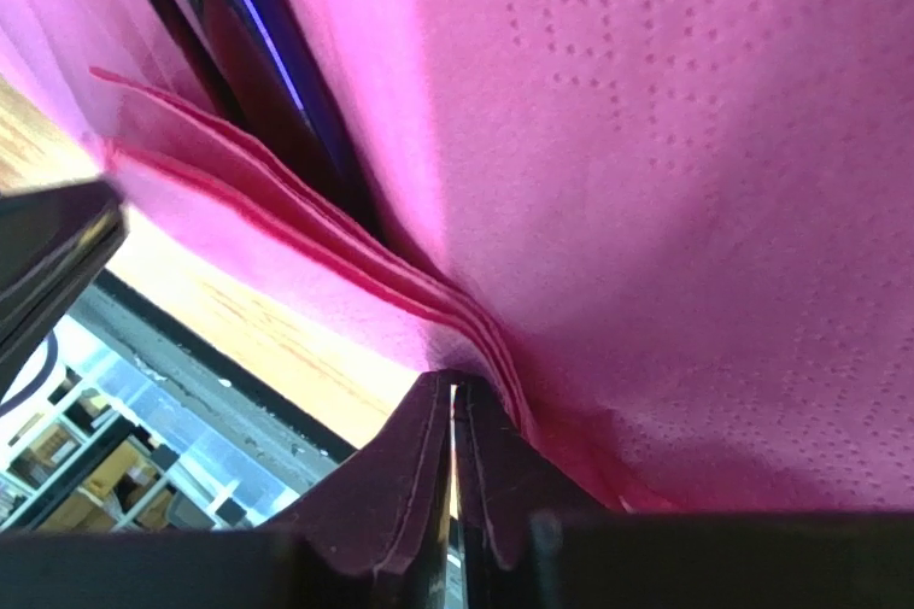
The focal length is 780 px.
Distance the end effector must still advance to draw even with the utensil at (256, 42)?
roughly 13 millimeters

fingertips to the napkin at (816, 195) under 62 millimeters?
no

need to line the fingers up with the utensil at (256, 42), which way, left or right?
left

